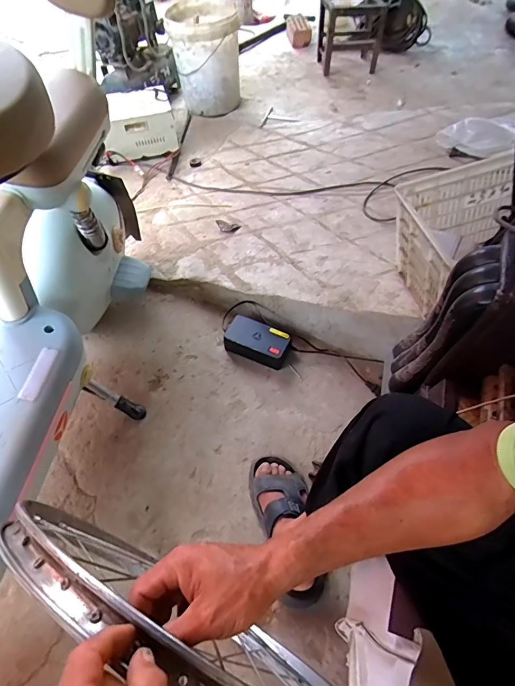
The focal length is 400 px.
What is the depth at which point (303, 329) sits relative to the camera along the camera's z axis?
109.2 cm

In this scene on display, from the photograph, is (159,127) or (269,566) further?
(159,127)

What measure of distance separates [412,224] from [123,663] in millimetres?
827

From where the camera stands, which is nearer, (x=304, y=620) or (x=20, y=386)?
(x=20, y=386)

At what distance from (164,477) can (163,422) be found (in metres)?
0.13

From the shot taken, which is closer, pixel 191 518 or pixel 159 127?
pixel 191 518

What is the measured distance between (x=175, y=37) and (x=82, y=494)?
1723mm

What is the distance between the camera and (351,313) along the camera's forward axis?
993mm

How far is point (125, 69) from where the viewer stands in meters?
1.65

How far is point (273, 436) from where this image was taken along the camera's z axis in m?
0.94

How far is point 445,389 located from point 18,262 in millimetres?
748

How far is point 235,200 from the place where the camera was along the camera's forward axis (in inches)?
53.59

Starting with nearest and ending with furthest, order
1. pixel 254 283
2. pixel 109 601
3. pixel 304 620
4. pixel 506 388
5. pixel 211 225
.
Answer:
pixel 109 601 → pixel 506 388 → pixel 304 620 → pixel 254 283 → pixel 211 225

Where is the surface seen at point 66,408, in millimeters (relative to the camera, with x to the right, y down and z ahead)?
(-352, 121, 737)

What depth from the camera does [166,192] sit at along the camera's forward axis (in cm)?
145.6

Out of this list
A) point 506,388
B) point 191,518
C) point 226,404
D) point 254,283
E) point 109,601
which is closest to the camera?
point 109,601

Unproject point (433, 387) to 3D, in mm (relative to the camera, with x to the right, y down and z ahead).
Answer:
(302, 76, 686)

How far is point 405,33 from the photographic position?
6.587 feet

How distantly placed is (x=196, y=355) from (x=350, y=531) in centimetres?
76.2

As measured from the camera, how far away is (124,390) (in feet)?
3.27

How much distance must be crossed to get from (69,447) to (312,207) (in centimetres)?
95.6

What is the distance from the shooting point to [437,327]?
66.9 cm

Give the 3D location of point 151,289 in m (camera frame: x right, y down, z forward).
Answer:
(-0.313, -0.158, 1.183)
